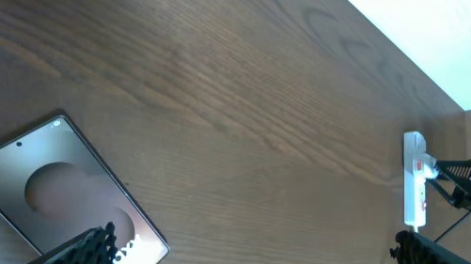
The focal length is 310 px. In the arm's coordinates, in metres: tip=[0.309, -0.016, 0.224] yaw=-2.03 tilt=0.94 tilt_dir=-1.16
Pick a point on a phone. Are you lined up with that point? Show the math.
Phone: pixel (45, 180)
Going straight down, the gripper lands at: (86, 218)
Gap right in the picture ≈ -0.034 m
Gap up in the picture ≈ 0.030 m
Picture right, in the arm's axes = (cos(yaw), sin(yaw)) = (cos(-2.03), sin(-2.03)) = (-0.443, -0.896)
Picture up, in the arm's axes = (-sin(yaw), cos(yaw)) = (0.896, -0.443)
Move = gap right · picture right + gap up · picture up = -0.034 · (-0.443, -0.896) + 0.030 · (0.896, -0.443) = (0.042, 0.017) m
Target = tip + move = (0.309, -0.016) + (0.042, 0.017) = (0.351, 0.001) m
Length of the move = √(0.042² + 0.017²) = 0.045 m
Lined up (within 0.02 m)? 0.045 ≥ 0.02, so no
